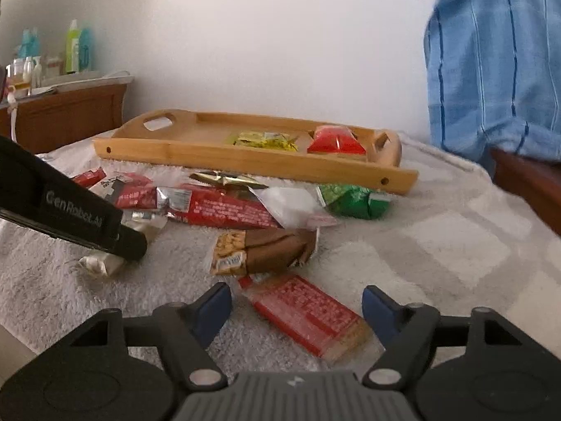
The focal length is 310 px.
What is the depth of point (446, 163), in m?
0.466
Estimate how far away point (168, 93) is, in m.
0.774
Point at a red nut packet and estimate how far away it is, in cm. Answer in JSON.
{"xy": [191, 204], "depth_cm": 21.9}
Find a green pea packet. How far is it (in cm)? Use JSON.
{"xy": [344, 200], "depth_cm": 23.6}
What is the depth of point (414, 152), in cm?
52.1
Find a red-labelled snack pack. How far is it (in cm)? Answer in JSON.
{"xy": [331, 138], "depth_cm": 32.4}
